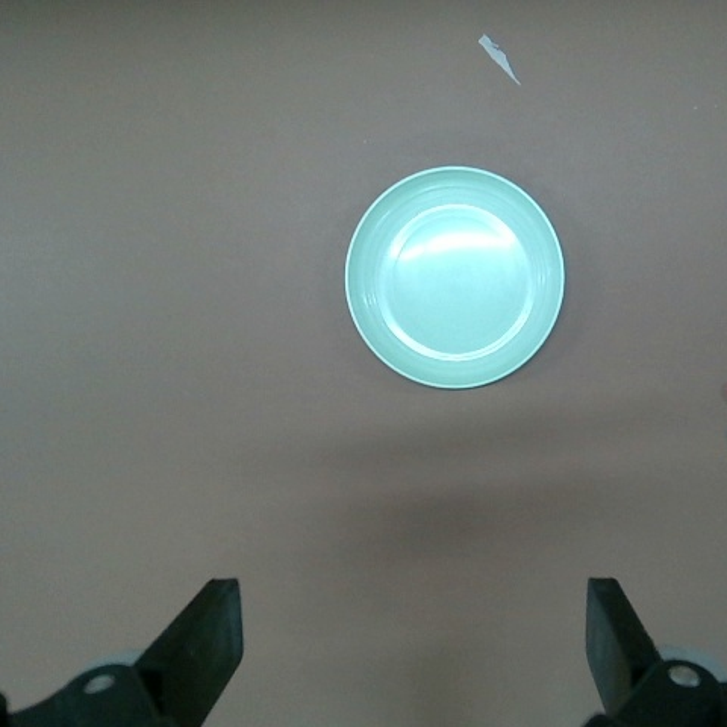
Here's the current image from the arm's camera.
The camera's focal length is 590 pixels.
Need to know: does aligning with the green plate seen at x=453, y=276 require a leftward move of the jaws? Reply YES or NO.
NO
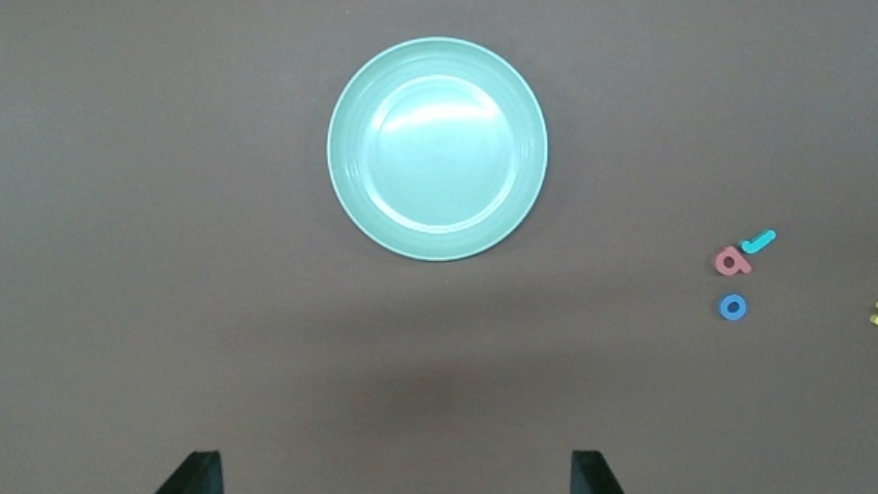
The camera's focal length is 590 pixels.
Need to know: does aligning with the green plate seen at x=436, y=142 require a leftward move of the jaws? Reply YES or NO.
NO
